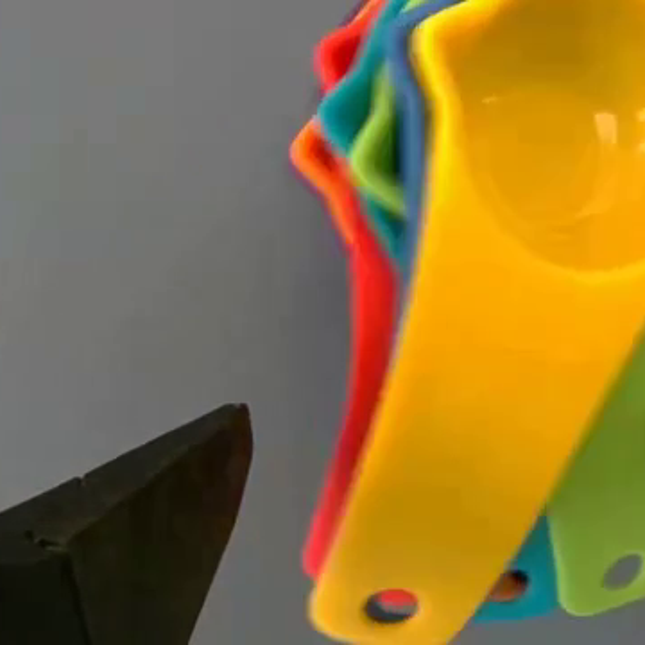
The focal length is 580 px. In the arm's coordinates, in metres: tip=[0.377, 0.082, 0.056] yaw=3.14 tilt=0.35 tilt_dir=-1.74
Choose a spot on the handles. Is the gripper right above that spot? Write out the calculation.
Handles: at (421, 536)
Going straight down, the gripper lands at: (461, 428)
Error right in the picture ≈ -0.007 m
Error up in the picture ≈ -0.021 m
Picture right, in the arm's axes = (cos(yaw), sin(yaw)) = (cos(3.14), sin(3.14)) = (-1.000, 0.002)
Picture up, in the arm's axes = (-sin(yaw), cos(yaw)) = (-0.002, -1.000)
Move = error right × picture right + error up × picture up = -0.007 × (-1.000, 0.002) + (-0.021) × (-0.002, -1.000) = (0.007, 0.021) m
New position = tip + move = (0.377, 0.082) + (0.007, 0.021) = (0.384, 0.103) m
Length of the move = √(0.007² + 0.021²) = 0.022 m
Lined up (within 0.02 m)? 0.022 ≥ 0.02, so no
